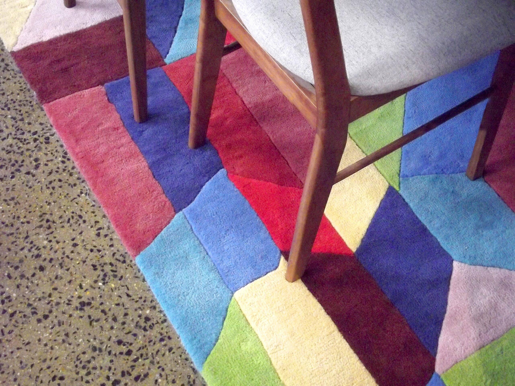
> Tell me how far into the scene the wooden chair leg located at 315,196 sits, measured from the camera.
~133 centimeters
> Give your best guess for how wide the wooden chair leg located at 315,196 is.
~5 centimeters
